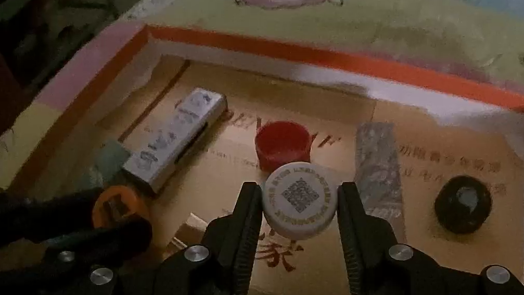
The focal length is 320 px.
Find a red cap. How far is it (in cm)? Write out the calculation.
Location: (282, 143)
Endpoints: (256, 151), (311, 136)
Apparent span = √((311 − 256)² + (151 − 136)²) = 57 px
True span ≈ 3.0 cm
Distance from the camera = focal length × true span / apparent span = 320 × 3.0 / 57 = 16.8 cm
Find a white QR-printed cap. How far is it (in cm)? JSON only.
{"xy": [300, 197], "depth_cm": 11.8}
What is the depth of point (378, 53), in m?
0.24
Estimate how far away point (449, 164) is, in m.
0.17
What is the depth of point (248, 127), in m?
0.20
